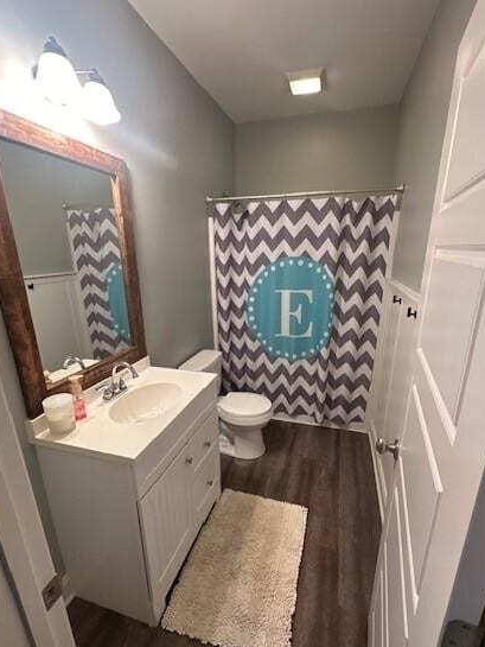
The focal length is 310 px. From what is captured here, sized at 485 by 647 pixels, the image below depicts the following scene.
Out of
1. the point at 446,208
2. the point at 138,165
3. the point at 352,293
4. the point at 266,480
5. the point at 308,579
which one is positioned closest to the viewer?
the point at 446,208

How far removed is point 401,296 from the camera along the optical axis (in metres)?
1.75

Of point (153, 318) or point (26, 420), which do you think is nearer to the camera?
point (26, 420)

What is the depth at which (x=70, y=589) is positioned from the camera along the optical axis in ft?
4.28

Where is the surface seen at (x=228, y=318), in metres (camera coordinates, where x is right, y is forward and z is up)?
(-0.12, 2.61, 0.03)

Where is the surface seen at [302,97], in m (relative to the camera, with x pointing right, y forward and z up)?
(0.45, 2.36, 1.64)

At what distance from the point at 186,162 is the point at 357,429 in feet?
7.81

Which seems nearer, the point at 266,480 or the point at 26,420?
the point at 26,420

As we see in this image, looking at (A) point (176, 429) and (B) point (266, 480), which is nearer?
(A) point (176, 429)

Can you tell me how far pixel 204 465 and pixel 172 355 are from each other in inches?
30.0

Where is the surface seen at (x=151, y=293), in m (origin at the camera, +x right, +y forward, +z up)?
(-0.52, 1.81, 0.16)

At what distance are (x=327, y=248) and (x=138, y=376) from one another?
157cm

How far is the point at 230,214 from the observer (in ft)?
8.03

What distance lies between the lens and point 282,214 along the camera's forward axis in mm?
2332

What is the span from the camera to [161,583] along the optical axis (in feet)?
3.96

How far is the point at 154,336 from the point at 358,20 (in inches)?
76.6

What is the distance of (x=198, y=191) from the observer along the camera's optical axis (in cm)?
229

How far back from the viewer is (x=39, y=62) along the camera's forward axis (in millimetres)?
1072

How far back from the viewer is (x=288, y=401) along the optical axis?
103 inches

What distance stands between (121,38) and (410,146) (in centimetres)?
163

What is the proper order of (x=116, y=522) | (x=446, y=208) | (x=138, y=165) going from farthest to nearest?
(x=138, y=165) → (x=116, y=522) → (x=446, y=208)

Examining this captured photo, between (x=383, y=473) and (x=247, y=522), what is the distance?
868 millimetres

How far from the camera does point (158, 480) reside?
1150mm
